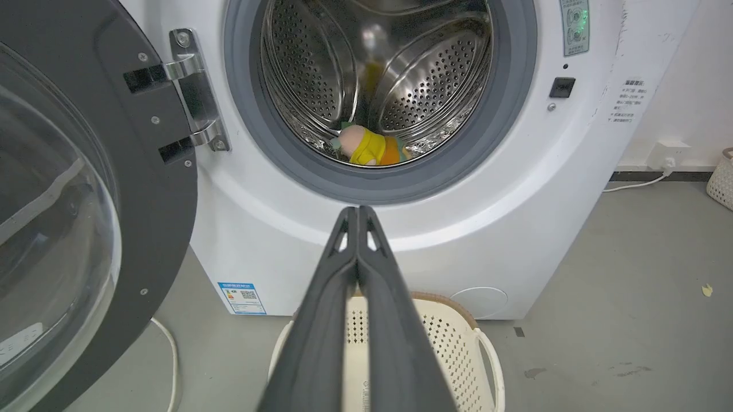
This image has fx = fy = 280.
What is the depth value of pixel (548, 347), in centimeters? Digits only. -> 54.4
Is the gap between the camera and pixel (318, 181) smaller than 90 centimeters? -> Yep
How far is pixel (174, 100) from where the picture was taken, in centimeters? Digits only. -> 28.5
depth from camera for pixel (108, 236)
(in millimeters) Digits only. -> 232
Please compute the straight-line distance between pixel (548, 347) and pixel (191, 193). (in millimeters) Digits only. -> 686
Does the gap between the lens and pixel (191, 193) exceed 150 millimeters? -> Yep
